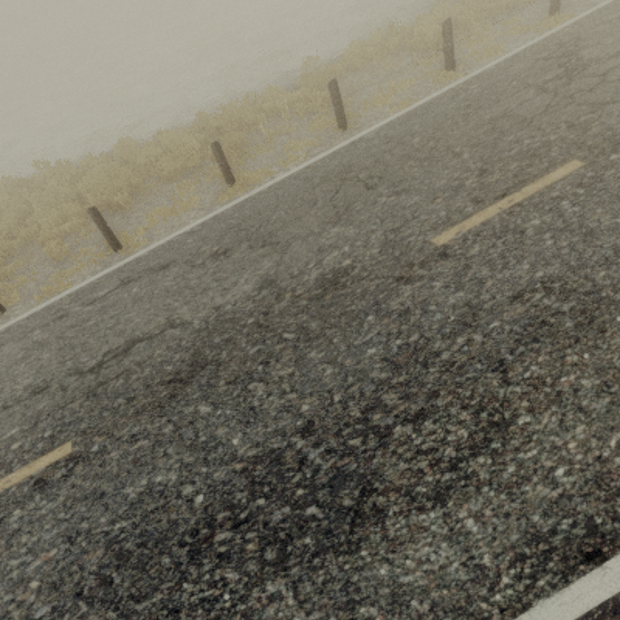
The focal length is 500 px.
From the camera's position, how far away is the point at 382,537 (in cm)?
435

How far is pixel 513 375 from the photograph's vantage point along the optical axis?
5059 mm

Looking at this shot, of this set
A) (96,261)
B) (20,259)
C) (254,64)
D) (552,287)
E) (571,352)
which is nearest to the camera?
(571,352)

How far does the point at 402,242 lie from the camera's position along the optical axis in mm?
6745

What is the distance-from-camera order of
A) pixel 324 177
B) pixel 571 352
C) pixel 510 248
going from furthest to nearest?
pixel 324 177
pixel 510 248
pixel 571 352

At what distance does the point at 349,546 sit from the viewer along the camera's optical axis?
14.3 feet

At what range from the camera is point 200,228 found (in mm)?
8615

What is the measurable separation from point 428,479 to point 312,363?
69.0 inches

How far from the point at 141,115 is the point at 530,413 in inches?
598

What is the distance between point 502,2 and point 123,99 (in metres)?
13.1

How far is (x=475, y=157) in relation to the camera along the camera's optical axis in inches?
302

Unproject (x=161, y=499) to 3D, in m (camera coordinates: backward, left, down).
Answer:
(-4.99, 1.53, 1.93)

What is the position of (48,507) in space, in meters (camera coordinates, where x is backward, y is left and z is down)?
(-5.24, 2.90, 2.18)

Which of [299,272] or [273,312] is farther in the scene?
[299,272]

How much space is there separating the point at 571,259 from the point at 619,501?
2637 mm

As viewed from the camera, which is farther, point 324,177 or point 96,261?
point 96,261

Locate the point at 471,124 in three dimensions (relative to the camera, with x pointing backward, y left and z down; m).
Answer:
(-8.37, -2.57, -3.04)

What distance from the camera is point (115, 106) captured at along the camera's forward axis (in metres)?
17.6

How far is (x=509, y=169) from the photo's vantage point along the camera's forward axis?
7219mm

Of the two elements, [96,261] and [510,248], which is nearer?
[510,248]

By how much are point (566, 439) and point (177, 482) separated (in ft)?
11.9

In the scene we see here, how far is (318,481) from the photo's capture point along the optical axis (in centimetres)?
478
